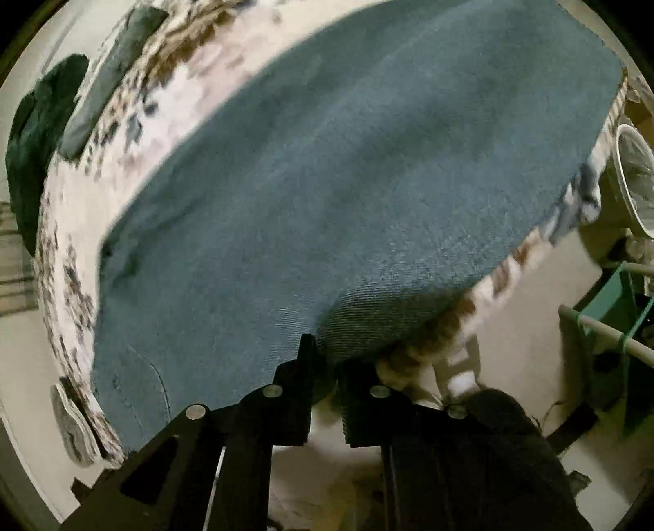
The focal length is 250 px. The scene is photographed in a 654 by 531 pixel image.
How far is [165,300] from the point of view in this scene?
0.187 m

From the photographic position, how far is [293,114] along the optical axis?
14.3 cm

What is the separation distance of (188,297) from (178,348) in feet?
0.160

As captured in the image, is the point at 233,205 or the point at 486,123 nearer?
the point at 486,123

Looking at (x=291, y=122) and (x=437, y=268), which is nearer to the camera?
(x=437, y=268)

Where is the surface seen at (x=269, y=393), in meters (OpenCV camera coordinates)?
(-0.019, 0.037, 0.075)

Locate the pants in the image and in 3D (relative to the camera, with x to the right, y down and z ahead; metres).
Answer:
(348, 176), at (0.011, -0.058, 0.133)

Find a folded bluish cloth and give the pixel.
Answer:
(110, 74)

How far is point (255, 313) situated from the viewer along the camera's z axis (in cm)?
15.3

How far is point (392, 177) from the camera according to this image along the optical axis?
124mm

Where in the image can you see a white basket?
(634, 180)

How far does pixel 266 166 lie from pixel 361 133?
65mm

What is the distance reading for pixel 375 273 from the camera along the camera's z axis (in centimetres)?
12.2

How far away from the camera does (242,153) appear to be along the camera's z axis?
0.510 feet

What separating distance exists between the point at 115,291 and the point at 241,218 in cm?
18.9

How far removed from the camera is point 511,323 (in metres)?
0.155

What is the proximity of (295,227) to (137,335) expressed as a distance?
0.675 feet

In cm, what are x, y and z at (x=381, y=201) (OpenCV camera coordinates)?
(2.8, -4.1, 12.5)

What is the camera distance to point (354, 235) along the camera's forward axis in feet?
0.427
